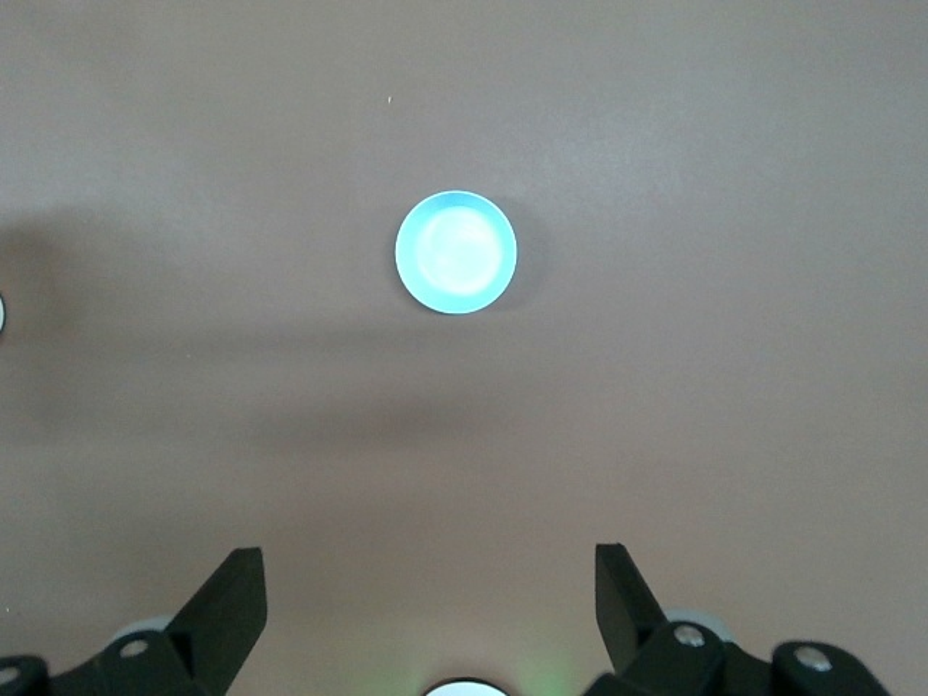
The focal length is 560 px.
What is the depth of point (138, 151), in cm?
59.4
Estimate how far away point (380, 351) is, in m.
0.62
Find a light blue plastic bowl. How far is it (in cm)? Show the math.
Pixel: (456, 239)
Edges: (456, 190), (456, 313)
Size in the image = 313 - 190 = 123 px
Actual size ≈ 12.3 cm
Distance from the camera = focal length · actual size / size in the image = 560 · 12.3 / 123 = 56.0 cm
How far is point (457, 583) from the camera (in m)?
0.67
